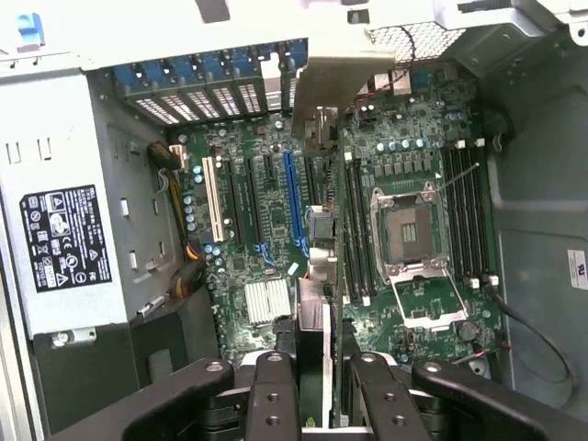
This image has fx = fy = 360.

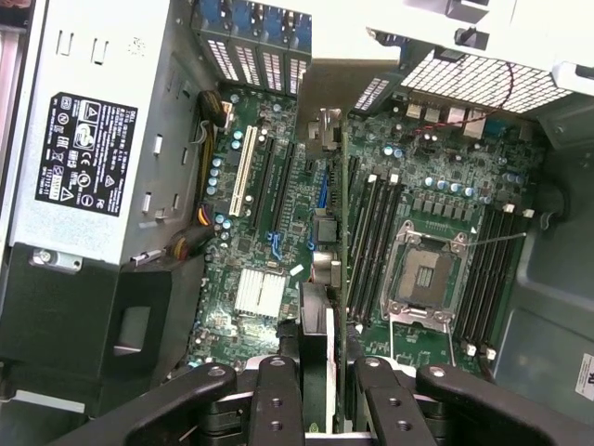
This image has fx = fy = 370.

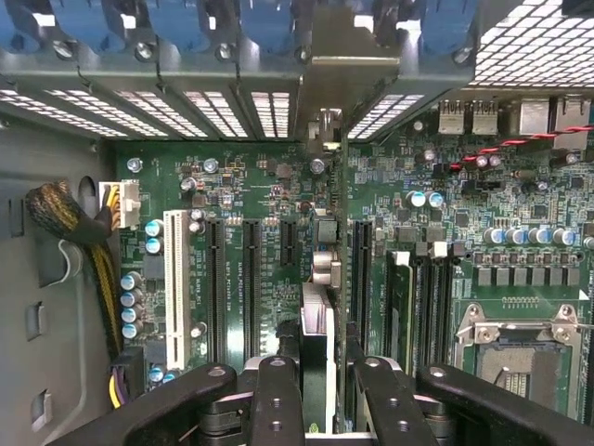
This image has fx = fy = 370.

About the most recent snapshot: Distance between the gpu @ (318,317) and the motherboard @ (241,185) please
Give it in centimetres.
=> approximately 10.0 centimetres
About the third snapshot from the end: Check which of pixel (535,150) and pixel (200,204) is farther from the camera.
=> pixel (200,204)
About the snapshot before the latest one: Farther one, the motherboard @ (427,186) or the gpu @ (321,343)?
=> the motherboard
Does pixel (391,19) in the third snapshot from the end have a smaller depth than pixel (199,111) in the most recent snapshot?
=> no
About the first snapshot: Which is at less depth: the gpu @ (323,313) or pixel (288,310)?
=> the gpu @ (323,313)
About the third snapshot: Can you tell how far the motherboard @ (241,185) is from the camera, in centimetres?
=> approximately 20.4 centimetres
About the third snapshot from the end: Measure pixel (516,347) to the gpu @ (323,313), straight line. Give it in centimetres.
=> approximately 34.6 centimetres
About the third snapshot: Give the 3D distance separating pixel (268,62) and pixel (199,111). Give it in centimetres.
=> approximately 5.0 centimetres
